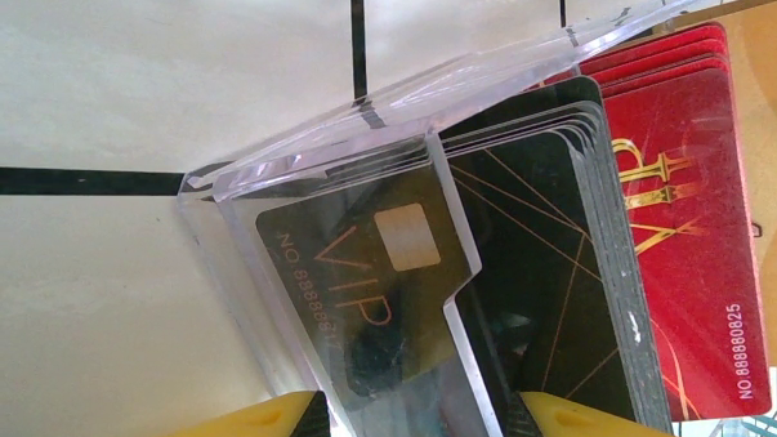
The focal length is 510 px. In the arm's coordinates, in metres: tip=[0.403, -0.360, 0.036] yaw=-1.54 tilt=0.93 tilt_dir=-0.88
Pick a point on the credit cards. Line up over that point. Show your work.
Credit cards: pixel (670, 240)
Spot straight below the gripper: (330, 390)
Error right in the picture: about 0.047 m
Error up in the picture: about 0.033 m
Picture right, in the arm's axes = (cos(yaw), sin(yaw)) = (cos(-1.54), sin(-1.54)) = (0.031, -1.000)
Picture up, in the arm's axes = (-sin(yaw), cos(yaw)) = (1.000, 0.031)
Move = error right * picture right + error up * picture up = 0.047 * (0.031, -1.000) + 0.033 * (1.000, 0.031) = (0.034, -0.046) m
New position = tip + move = (0.403, -0.360) + (0.034, -0.046) = (0.437, -0.406) m
Length of the move = sqrt(0.034^2 + (-0.046)^2) = 0.057 m
Lined up before moving (within 0.02 m)? 0.057 >= 0.02, so no
